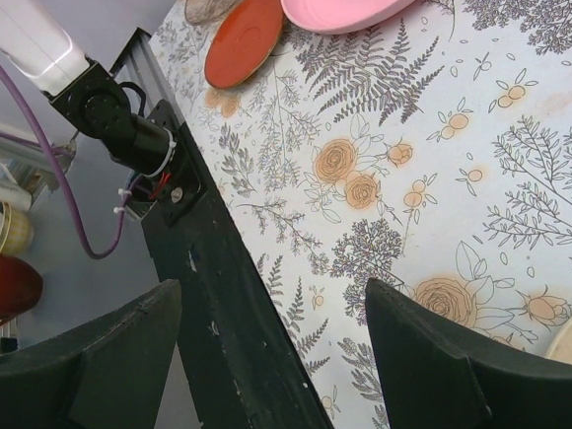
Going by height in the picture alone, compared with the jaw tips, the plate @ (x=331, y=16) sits higher.
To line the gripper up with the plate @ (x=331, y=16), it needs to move 5.2 cm to the right.
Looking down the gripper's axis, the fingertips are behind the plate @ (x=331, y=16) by 30.9 cm.
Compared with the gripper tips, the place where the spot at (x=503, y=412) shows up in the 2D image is lower.
